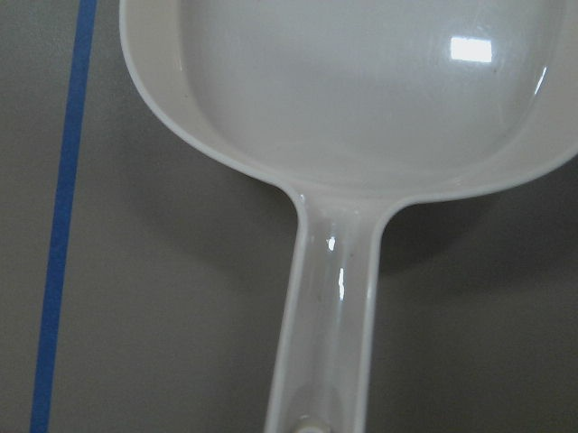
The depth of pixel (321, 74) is 223 millimetres.
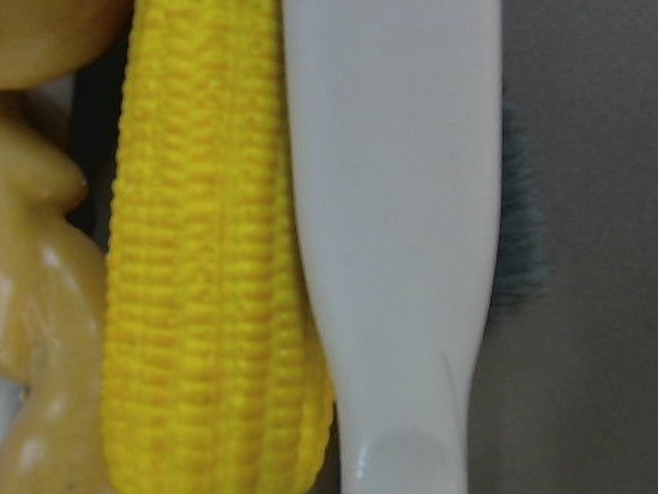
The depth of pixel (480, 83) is 105 millimetres.
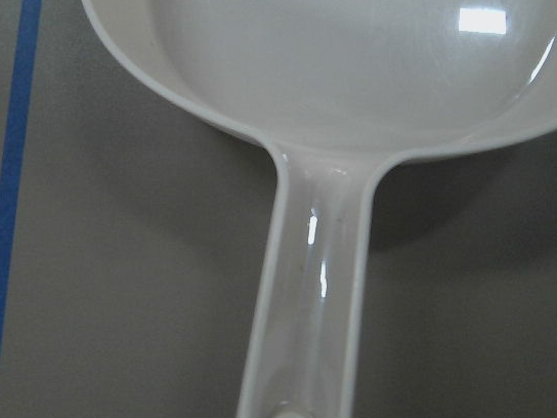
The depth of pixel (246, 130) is 154 millimetres.
